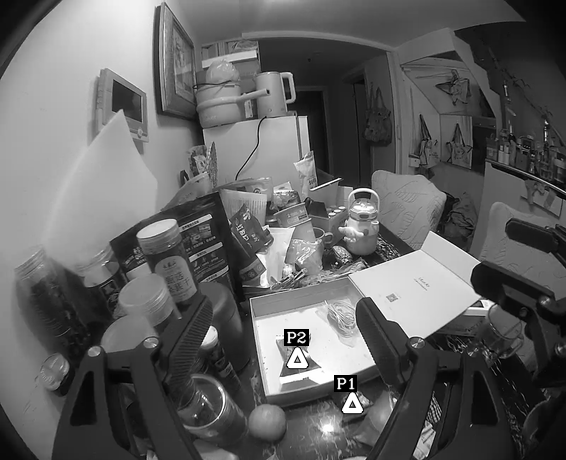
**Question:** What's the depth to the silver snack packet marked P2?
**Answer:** The camera is 12 inches from the silver snack packet marked P2.

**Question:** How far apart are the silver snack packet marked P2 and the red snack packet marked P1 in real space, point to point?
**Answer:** ~4 inches

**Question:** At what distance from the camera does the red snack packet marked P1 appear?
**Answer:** Its depth is about 9 inches.

